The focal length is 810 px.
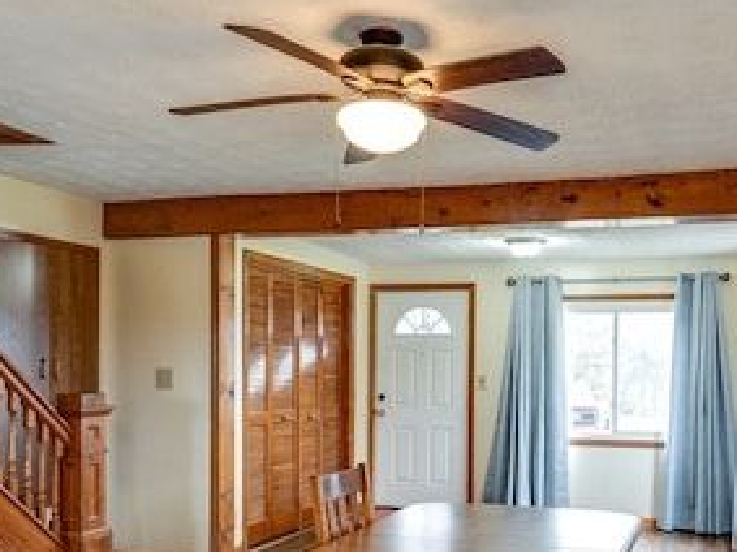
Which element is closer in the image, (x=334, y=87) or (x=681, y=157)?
(x=334, y=87)

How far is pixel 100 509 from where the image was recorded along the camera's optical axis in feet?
12.6

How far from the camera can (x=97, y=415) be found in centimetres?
386

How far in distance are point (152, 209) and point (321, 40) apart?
2856 mm

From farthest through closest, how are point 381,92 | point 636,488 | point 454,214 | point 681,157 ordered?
point 636,488, point 454,214, point 681,157, point 381,92

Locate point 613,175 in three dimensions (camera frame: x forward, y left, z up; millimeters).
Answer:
(3934, -1218, 493)

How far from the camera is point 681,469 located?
5635 millimetres

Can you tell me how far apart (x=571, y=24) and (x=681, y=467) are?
171 inches

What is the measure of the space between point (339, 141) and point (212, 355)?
187cm

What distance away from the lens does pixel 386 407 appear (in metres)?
6.80

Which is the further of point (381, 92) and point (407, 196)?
point (407, 196)

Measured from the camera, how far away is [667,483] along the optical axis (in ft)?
18.7

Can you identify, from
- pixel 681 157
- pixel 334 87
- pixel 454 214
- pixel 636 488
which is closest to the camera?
pixel 334 87

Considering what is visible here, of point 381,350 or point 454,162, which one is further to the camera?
point 381,350

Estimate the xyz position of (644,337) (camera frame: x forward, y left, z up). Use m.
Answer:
(6.13, -2.19, -0.48)

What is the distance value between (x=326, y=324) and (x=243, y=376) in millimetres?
1356

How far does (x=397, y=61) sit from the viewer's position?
2.19m

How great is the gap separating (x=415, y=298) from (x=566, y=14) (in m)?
4.67

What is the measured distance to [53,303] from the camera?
4.76 m

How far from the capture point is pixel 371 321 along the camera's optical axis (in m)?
6.90

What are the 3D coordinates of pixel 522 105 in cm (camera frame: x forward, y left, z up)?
(295, -57, 61)

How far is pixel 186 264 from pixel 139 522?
1.59 m

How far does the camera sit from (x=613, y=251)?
5708mm
